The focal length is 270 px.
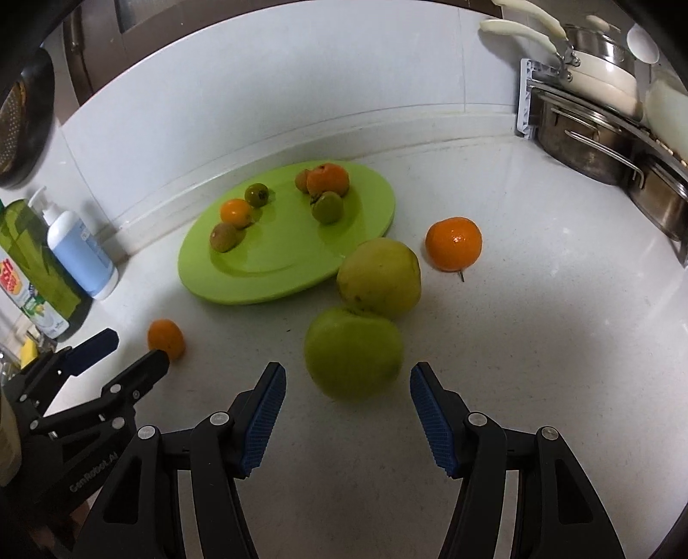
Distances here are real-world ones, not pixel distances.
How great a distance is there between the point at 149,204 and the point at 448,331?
1.285 feet

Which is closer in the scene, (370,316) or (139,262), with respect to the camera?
(370,316)

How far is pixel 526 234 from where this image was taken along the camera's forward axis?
0.198m

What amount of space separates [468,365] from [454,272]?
7.3cm

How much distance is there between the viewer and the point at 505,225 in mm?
209

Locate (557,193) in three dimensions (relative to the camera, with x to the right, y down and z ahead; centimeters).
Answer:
(26.4, -12.8, 23.7)

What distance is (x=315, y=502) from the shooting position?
10.5cm

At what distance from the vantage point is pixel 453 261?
166 millimetres

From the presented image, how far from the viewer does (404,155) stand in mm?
324

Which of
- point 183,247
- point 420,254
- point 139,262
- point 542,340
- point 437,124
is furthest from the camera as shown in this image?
point 437,124

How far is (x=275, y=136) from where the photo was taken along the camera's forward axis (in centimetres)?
29.2

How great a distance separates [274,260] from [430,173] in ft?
0.683

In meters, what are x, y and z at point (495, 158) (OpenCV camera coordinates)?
(0.214, -0.199, 0.303)

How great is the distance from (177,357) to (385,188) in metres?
0.233

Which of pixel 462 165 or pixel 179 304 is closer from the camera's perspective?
pixel 179 304

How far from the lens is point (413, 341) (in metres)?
0.156

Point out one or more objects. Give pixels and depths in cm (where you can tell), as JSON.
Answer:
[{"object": "small orange", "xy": [166, 339], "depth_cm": 15.8}, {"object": "tangerine", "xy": [454, 244], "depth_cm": 16.0}, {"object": "yellow-green apple", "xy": [379, 277], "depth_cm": 13.8}, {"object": "green plate", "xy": [280, 275], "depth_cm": 19.0}, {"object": "green dish-soap bottle", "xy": [30, 267]}, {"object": "green apple", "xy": [354, 353], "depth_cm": 11.1}]

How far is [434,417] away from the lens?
0.272ft
